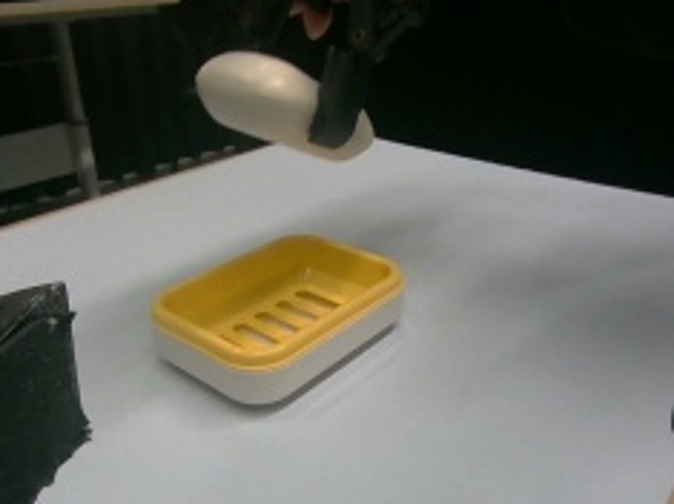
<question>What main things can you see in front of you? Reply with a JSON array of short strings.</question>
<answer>["smooth white soap-like object", "yellow and white slotted dish", "pale tabletop", "dark gripper parts"]</answer>
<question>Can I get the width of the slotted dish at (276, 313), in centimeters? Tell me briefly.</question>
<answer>13.6 centimetres</answer>
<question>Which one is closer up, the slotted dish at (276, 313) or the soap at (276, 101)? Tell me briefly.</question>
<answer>The soap, by the look of it.</answer>
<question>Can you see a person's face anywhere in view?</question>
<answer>No, no face is visible.</answer>
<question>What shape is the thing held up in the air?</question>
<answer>A smooth, elongated oval.</answer>
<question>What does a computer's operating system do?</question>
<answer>It manages the computer's hardware and lets other programs run on it.</answer>
